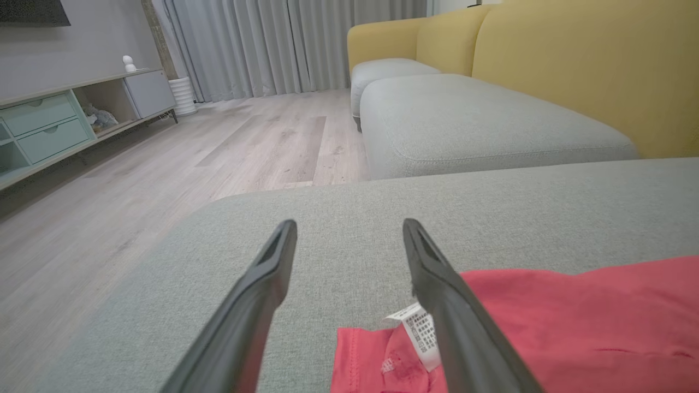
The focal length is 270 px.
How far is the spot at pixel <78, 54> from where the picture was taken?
184.2 centimeters

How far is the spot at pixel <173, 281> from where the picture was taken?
26.6 centimeters

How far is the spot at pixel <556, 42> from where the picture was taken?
81.7 centimeters

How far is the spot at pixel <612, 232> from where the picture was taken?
24.3 centimeters

